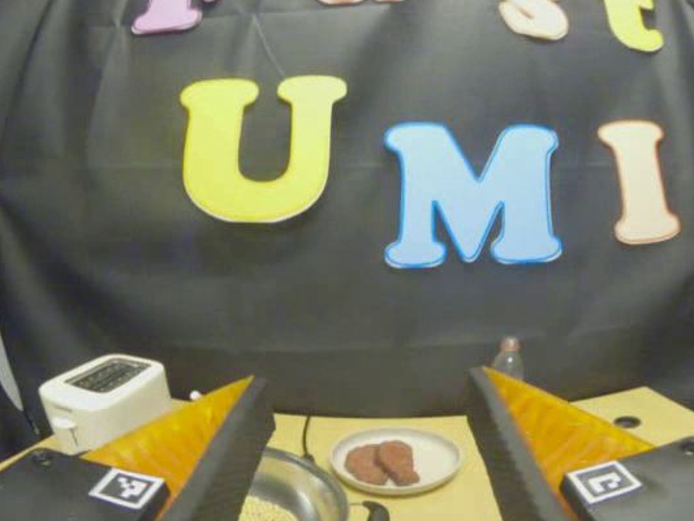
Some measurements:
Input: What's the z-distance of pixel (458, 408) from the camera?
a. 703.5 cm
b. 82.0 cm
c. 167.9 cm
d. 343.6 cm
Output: b. 82.0 cm
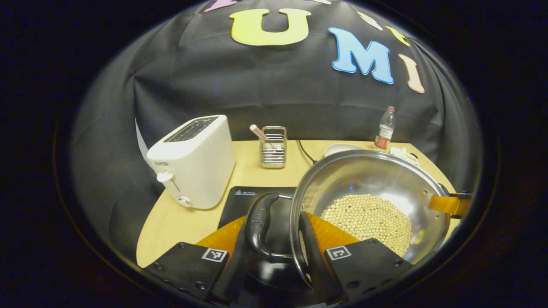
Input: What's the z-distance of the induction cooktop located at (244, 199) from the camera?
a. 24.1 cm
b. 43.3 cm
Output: a. 24.1 cm
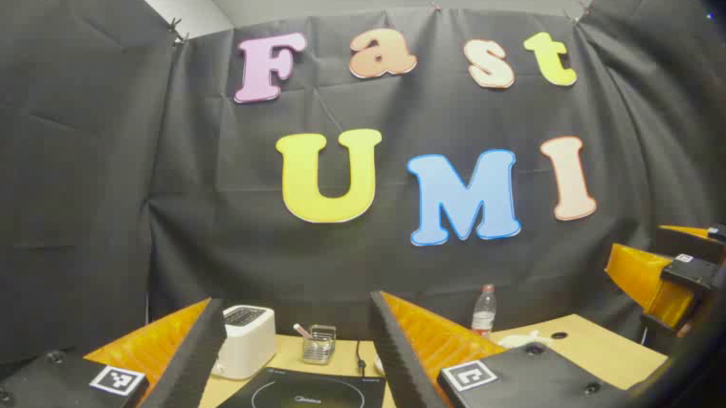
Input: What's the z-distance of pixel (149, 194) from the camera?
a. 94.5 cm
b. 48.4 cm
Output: a. 94.5 cm
